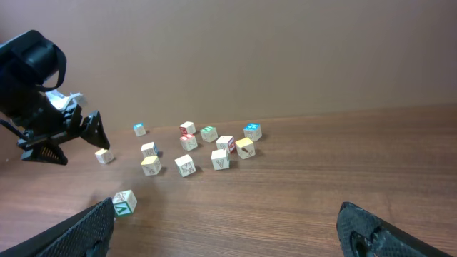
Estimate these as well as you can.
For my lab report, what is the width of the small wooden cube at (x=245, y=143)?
~36 mm.

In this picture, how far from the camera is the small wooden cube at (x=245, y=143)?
~471 mm.

